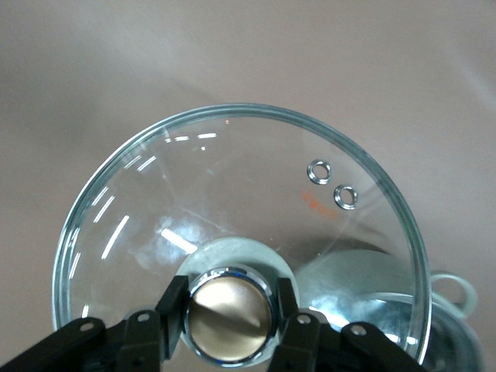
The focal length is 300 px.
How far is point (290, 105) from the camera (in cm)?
42.0
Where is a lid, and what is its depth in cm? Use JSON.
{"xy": [160, 216], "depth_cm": 21.9}
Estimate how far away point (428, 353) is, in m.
0.374
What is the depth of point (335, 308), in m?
0.234
